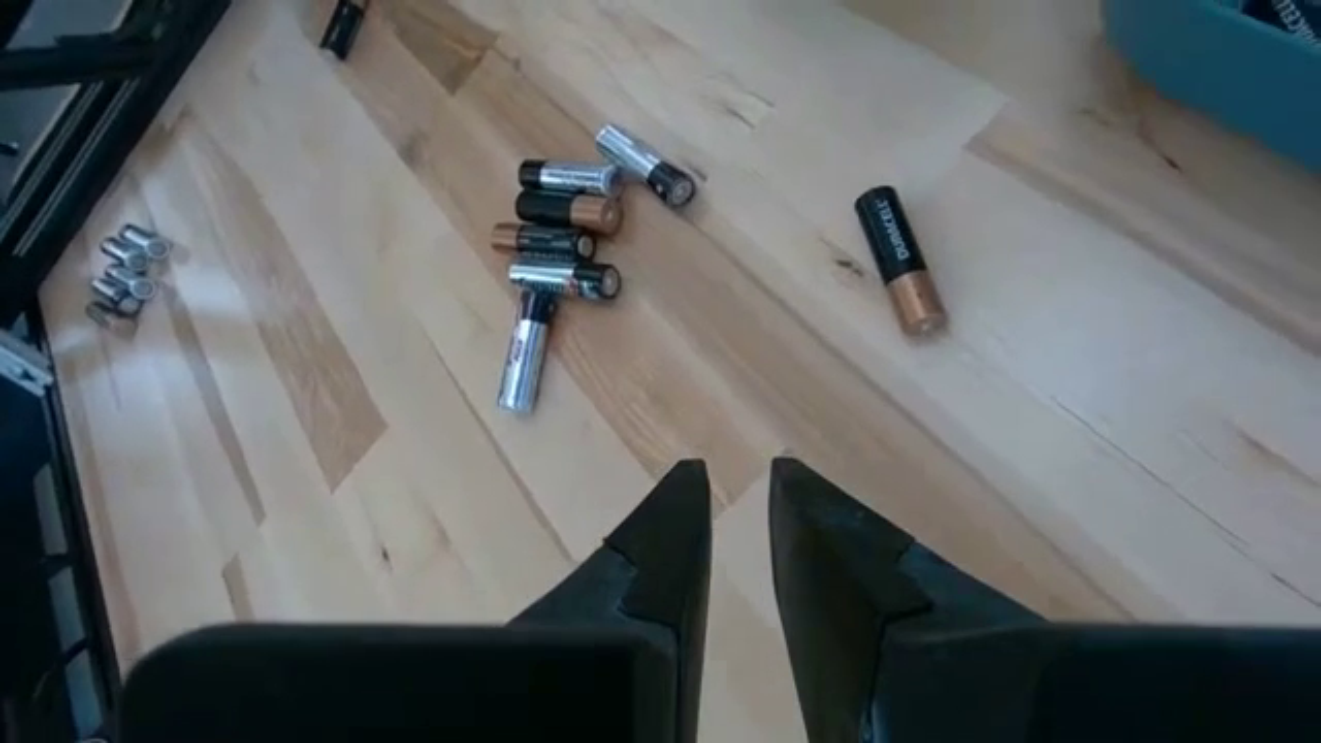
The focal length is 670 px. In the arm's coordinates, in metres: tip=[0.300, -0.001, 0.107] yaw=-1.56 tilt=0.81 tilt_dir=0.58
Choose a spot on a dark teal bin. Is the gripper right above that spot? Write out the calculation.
Dark teal bin: pixel (1231, 65)
Going straight down, the gripper lands at: (887, 535)
Gap right in the image ≈ 0.096 m
Gap up in the image ≈ 0.102 m
Image right, in the arm's axes = (cos(yaw), sin(yaw)) = (cos(-1.56), sin(-1.56)) = (0.011, -1.000)
Image up, in the arm's axes = (-sin(yaw), cos(yaw)) = (1.000, 0.011)
Move = gap right × image right + gap up × image up = 0.096 × (0.011, -1.000) + 0.102 × (1.000, 0.011) = (0.103, -0.095) m
New position = tip + move = (0.300, -0.001) + (0.103, -0.095) = (0.403, -0.096) m
Length of the move = √(0.103² + (-0.095)²) = 0.140 m
Lined up (within 0.02 m)? 0.140 ≥ 0.02, so no
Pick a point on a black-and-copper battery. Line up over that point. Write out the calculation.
Black-and-copper battery: pixel (919, 308)
Going straight down, the gripper lands at: (887, 535)
Gap right in the image ≈ 0.019 m
Gap up in the image ≈ 0.066 m
Image right, in the arm's axes = (cos(yaw), sin(yaw)) = (cos(-1.56), sin(-1.56)) = (0.011, -1.000)
Image up, in the arm's axes = (-sin(yaw), cos(yaw)) = (1.000, 0.011)
Move = gap right × image right + gap up × image up = 0.019 × (0.011, -1.000) + 0.066 × (1.000, 0.011) = (0.066, -0.018) m
New position = tip + move = (0.300, -0.001) + (0.066, -0.018) = (0.366, -0.019) m
Length of the move = √(0.066² + (-0.018)²) = 0.068 m
Already lined up (within 0.02 m)? 0.068 ≥ 0.02, so no
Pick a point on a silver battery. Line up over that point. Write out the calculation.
Silver battery: pixel (525, 360)
Going straight down, the gripper lands at: (887, 535)
Gap right in the image ≈ -0.132 m
Gap up in the image ≈ 0.072 m
Image right, in the arm's axes = (cos(yaw), sin(yaw)) = (cos(-1.56), sin(-1.56)) = (0.011, -1.000)
Image up, in the arm's axes = (-sin(yaw), cos(yaw)) = (1.000, 0.011)
Move = gap right × image right + gap up × image up = -0.132 × (0.011, -1.000) + 0.072 × (1.000, 0.011) = (0.071, 0.133) m
New position = tip + move = (0.300, -0.001) + (0.071, 0.133) = (0.371, 0.132) m
Length of the move = √(0.071² + 0.133²) = 0.151 m
Already lined up (within 0.02 m)? 0.151 ≥ 0.02, so no
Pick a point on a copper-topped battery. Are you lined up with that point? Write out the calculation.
Copper-topped battery: pixel (558, 209)
Going straight down, the gripper lands at: (887, 535)
Gap right in the image ≈ -0.117 m
Gap up in the image ≈ 0.135 m
Image right, in the arm's axes = (cos(yaw), sin(yaw)) = (cos(-1.56), sin(-1.56)) = (0.011, -1.000)
Image up, in the arm's axes = (-sin(yaw), cos(yaw)) = (1.000, 0.011)
Move = gap right × image right + gap up × image up = -0.117 × (0.011, -1.000) + 0.135 × (1.000, 0.011) = (0.134, 0.118) m
New position = tip + move = (0.300, -0.001) + (0.134, 0.118) = (0.434, 0.117) m
Length of the move = √(0.134² + 0.118²) = 0.179 m
Lined up (within 0.02 m)? 0.179 ≥ 0.02, so no
